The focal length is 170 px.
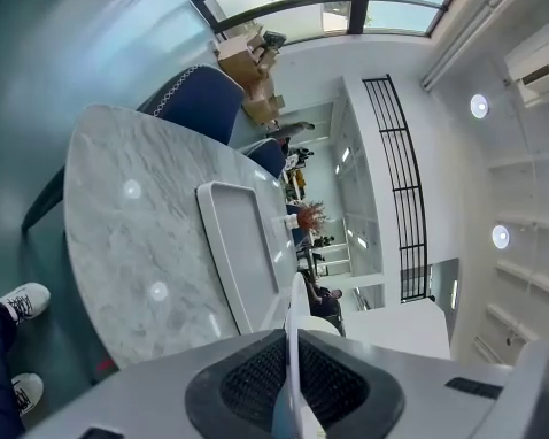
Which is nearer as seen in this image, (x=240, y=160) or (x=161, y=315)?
(x=161, y=315)

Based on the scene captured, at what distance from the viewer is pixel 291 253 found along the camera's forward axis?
1019 millimetres

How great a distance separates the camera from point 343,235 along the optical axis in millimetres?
5596

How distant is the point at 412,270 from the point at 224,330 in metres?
4.853

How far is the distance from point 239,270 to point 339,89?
5199 millimetres

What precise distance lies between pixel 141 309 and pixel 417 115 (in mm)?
5358

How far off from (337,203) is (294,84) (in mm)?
3781

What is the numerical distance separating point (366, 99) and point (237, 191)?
480.5 cm

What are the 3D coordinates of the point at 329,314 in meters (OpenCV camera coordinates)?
(1.057, 1.845, 2.983)

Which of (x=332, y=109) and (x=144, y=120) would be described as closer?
(x=144, y=120)

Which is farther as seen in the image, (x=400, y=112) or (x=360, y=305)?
(x=360, y=305)

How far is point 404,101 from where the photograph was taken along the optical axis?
3.241 meters

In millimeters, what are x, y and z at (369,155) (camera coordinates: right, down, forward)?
(2154, -1533, 3650)

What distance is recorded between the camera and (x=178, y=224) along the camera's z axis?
0.255 m

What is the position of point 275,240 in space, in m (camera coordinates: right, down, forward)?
(0.002, 0.091, 0.741)

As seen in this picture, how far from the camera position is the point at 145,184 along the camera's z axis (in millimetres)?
210

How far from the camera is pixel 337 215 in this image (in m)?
5.738

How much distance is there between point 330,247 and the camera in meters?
5.590

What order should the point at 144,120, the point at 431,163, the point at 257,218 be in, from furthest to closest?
the point at 431,163, the point at 257,218, the point at 144,120

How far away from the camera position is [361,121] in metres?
3.638

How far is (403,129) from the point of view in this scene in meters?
3.321

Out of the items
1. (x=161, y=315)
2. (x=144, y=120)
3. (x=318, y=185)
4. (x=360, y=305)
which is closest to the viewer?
(x=161, y=315)

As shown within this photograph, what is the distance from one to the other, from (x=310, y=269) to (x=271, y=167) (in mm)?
2510
